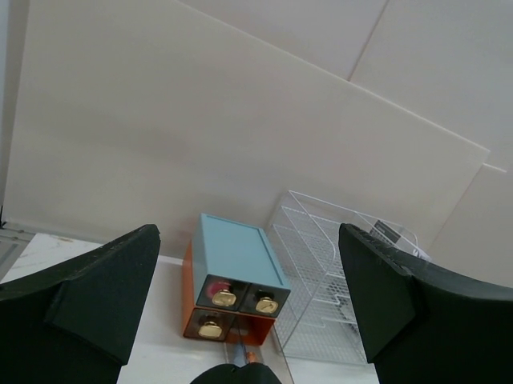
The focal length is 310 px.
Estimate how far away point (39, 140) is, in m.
0.64
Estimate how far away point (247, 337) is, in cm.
62.1
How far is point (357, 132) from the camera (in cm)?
79.7
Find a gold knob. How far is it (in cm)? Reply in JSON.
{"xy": [209, 331], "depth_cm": 55.0}
